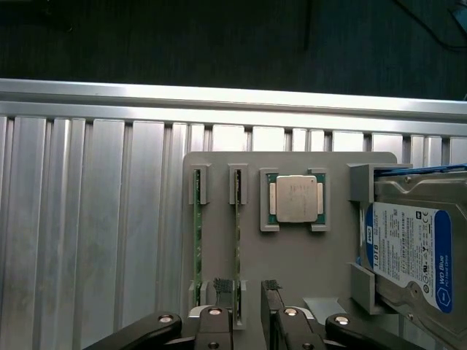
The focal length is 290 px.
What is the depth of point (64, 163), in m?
0.284
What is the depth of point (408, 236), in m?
0.195
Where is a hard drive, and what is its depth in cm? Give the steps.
Position in the image: (414, 225)
Edge pixels: (413, 169), (413, 321)
Size in the image = 321 − 169 = 152 px
Physical size ≈ 10.4 cm
Distance from the camera = focal length × physical size / size in the image = 290 × 10.4 / 152 = 19.8 cm
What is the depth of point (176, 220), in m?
0.282
